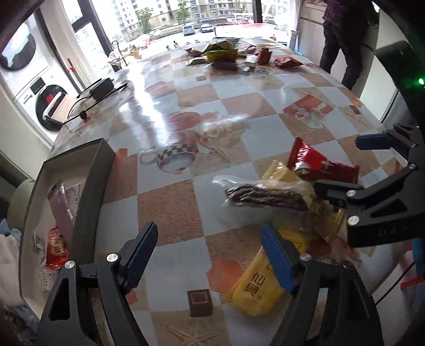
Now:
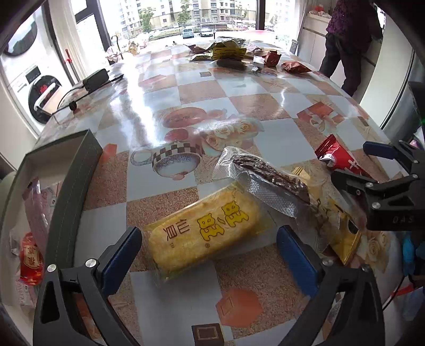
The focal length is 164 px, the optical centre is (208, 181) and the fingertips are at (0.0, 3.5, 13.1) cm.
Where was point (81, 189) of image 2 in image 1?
[100, 187]
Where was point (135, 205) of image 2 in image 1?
[144, 196]
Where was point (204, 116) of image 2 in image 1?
[199, 119]
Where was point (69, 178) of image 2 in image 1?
[89, 180]
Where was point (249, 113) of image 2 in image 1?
[239, 113]
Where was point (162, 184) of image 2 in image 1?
[165, 178]
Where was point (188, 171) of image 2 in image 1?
[185, 166]
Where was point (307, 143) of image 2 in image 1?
[290, 135]
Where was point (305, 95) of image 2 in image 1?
[293, 89]
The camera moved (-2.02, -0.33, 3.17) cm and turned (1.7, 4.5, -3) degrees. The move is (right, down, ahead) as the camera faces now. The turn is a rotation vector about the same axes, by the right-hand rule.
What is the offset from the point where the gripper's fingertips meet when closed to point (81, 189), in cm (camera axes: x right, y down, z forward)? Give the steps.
Same point in image 1: (100, 187)
Lens distortion: too large to triangulate
Depth by eye ~ 12.8 cm
Right of the camera ~ -12.8 cm
Down from the camera ~ 0.8 cm
From the fingertips = (right, down, depth) - fingertips = (-12.8, 0.8, 12.8) - (0.0, 3.5, 13.1) = (-12.8, -2.7, -0.3) cm
Would closing now pinch that exact spot? no
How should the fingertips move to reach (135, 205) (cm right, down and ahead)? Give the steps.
Same point in image 1: (144, 196)
Lens distortion: small
Corrected for the turn = (144, 196) rotated by (-1.7, -4.5, 3) degrees = (128, 198)
Parallax in x = 128 - 135 = -7 px, too small to triangulate
Depth by eye ~ 12.9 cm
Right of the camera ~ -6.3 cm
Down from the camera ~ 2.0 cm
From the fingertips = (right, down, depth) - fingertips = (-6.3, 2.0, 12.9) - (0.0, 3.5, 13.1) = (-6.3, -1.5, -0.2) cm
Would closing now pinch that exact spot? no
